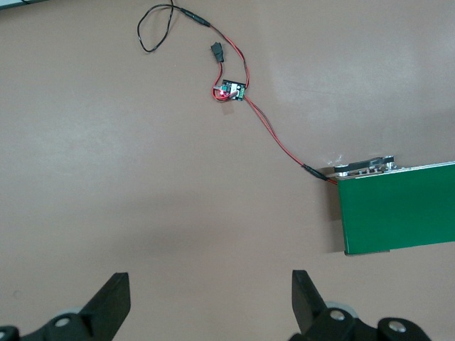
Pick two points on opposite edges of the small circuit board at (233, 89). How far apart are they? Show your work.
Real size ≈ 4.8 cm
Endpoints: (221, 87), (244, 92)
Apparent size = sqrt((244 - 221)^2 + (92 - 87)^2) = 24 px
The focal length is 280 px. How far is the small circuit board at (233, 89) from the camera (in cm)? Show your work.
Depth = focal length * real size / apparent size = 280 * 4.8 / 24 = 56.0 cm
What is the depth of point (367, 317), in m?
0.619
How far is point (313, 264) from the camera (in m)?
0.612
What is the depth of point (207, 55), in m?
0.572
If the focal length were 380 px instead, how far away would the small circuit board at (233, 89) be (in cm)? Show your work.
Depth = focal length * real size / apparent size = 380 * 4.8 / 24 = 76.0 cm
